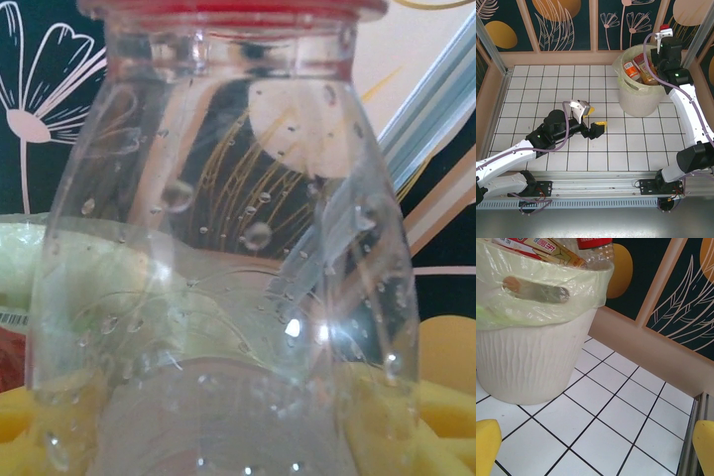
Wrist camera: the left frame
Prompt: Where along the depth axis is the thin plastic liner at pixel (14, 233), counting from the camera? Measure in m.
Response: approximately 0.215 m

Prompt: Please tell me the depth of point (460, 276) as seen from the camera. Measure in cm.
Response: approximately 40.0 cm

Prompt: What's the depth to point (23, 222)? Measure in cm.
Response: approximately 22.0 cm

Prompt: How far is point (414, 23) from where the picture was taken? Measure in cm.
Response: approximately 37.6 cm

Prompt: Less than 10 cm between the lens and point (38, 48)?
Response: no

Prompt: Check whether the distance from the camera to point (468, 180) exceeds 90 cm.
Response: no

